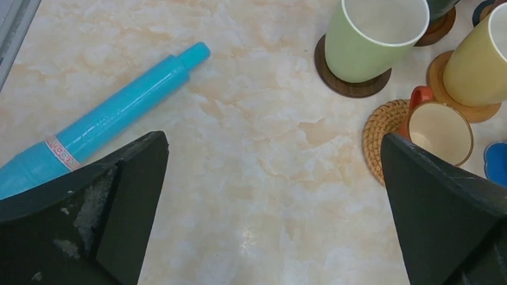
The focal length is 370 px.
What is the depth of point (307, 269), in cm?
34.3
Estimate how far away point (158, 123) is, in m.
0.38
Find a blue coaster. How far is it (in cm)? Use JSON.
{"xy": [501, 162], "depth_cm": 40.1}
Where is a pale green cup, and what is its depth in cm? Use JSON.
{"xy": [375, 21], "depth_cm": 38.7}
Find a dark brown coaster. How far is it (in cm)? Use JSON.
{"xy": [349, 82], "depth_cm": 41.0}
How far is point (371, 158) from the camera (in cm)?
38.4
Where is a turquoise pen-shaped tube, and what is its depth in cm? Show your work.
Pixel: (93, 125)
Edge pixels: (88, 112), (107, 142)
Size in pixels = sqrt((107 - 88)^2 + (142 - 112)^2) = 36 px
Actual size: about 3.2 cm
Distance from the camera = focal length * actual size / size in pixels = 370 * 3.2 / 36 = 32.9 cm
